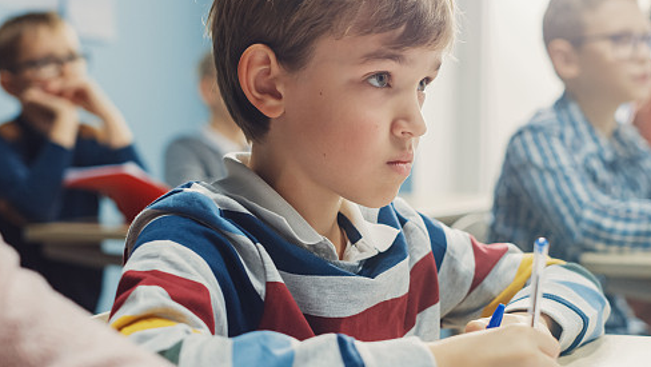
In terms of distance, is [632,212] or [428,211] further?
[428,211]

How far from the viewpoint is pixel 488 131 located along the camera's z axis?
4.63 meters

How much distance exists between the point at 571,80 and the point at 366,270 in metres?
1.42

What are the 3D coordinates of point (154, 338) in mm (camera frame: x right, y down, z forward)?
(-124, 112, 724)

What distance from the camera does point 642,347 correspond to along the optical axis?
1021 millimetres

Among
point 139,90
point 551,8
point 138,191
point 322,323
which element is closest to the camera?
point 322,323

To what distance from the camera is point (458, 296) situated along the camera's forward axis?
1.21 metres

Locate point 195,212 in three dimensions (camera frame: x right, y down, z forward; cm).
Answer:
(-12, 3, 92)

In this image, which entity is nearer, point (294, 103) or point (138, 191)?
point (294, 103)

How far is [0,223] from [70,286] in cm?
26

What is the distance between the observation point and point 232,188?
1.06 metres

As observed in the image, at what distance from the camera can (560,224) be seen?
6.66ft

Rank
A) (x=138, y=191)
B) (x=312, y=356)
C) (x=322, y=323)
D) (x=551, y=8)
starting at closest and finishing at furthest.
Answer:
1. (x=312, y=356)
2. (x=322, y=323)
3. (x=138, y=191)
4. (x=551, y=8)

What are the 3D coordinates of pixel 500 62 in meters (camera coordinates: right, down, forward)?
(0.81, -0.56, 4.63)

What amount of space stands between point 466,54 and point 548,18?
7.02 ft

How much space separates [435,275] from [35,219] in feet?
6.48

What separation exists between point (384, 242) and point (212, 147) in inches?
95.4

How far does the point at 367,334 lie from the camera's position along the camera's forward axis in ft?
3.40

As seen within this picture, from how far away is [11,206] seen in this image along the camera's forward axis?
286 cm

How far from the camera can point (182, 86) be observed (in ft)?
14.5

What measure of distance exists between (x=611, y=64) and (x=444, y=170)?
240cm

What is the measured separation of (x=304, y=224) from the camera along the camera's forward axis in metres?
1.04
